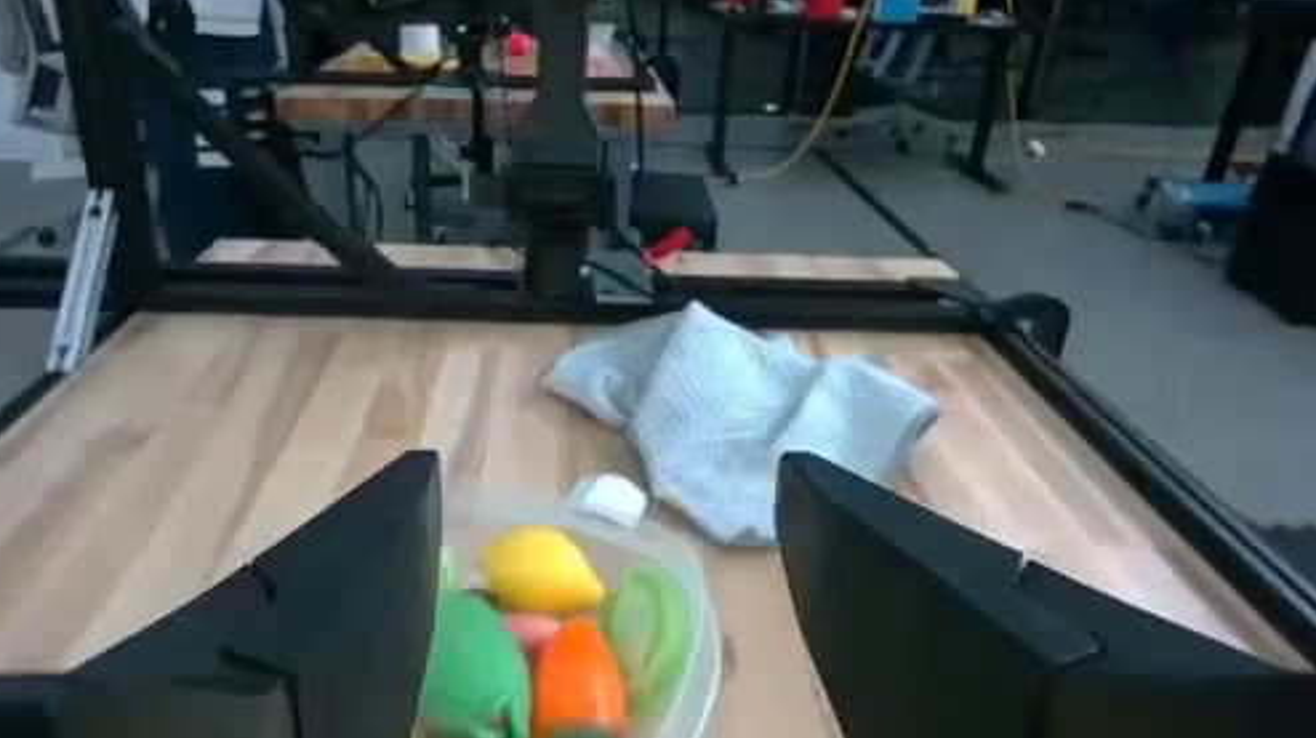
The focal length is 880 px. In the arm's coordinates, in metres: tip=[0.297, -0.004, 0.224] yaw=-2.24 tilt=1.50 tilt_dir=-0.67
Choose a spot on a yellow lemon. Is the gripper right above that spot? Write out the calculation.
Yellow lemon: at (539, 574)
Where the gripper would land: below the picture
Error right in the picture ≈ -0.009 m
Error up in the picture ≈ 0.232 m
Picture right, in the arm's axes = (cos(yaw), sin(yaw)) = (cos(-2.24), sin(-2.24)) = (-0.620, -0.784)
Picture up, in the arm's axes = (-sin(yaw), cos(yaw)) = (0.784, -0.620)
Move = error right × picture right + error up × picture up = -0.009 × (-0.620, -0.784) + 0.232 × (0.784, -0.620) = (0.187, -0.137) m
New position = tip + move = (0.297, -0.004) + (0.187, -0.137) = (0.484, -0.141) m
Length of the move = √(0.187² + (-0.137)²) = 0.232 m
Lined up (within 0.02 m)? 0.232 ≥ 0.02, so no
